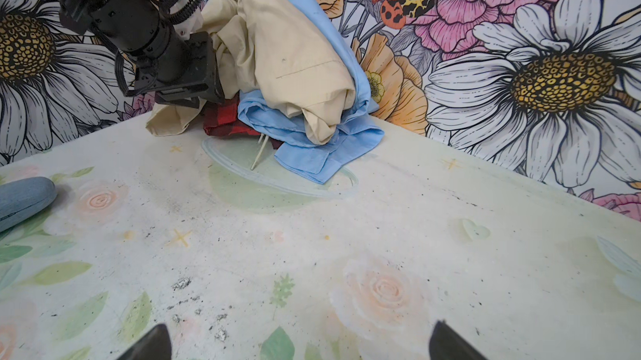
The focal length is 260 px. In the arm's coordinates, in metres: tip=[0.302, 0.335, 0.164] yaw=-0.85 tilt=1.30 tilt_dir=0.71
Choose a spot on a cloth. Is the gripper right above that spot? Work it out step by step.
Cloth: at (315, 161)
Where the gripper would land: below the picture
Gap right in the picture ≈ 0.034 m
Gap up in the picture ≈ 0.298 m
Picture right, in the arm's axes = (cos(yaw), sin(yaw)) = (cos(-0.85), sin(-0.85)) = (0.660, -0.751)
Picture up, in the arm's axes = (-sin(yaw), cos(yaw)) = (0.751, 0.660)
Move = gap right * picture right + gap up * picture up = 0.034 * (0.660, -0.751) + 0.298 * (0.751, 0.660) = (0.246, 0.171) m
Goal = tip + move = (0.302, 0.335) + (0.246, 0.171) = (0.548, 0.506) m
Distance to move = sqrt(0.246^2 + 0.171^2) = 0.300 m
Lined up (within 0.02 m)? 0.300 >= 0.02, so no
